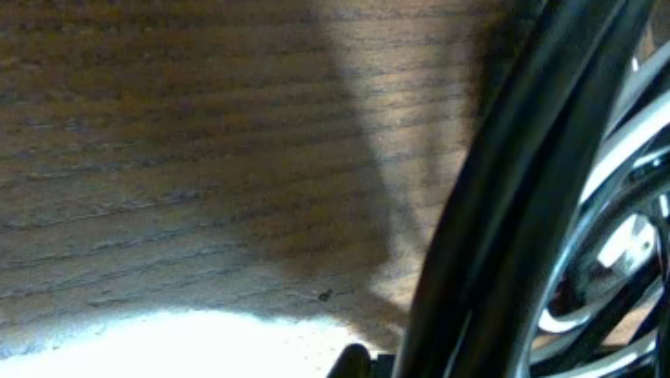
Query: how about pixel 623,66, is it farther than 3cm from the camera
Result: yep
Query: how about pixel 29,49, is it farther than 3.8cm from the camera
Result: yep
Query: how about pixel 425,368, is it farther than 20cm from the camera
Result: nope
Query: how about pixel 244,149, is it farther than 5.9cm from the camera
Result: yep
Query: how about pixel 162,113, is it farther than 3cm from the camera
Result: yep
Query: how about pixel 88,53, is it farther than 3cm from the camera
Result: yep
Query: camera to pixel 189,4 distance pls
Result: 6.9cm
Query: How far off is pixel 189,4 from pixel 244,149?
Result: 2.0cm
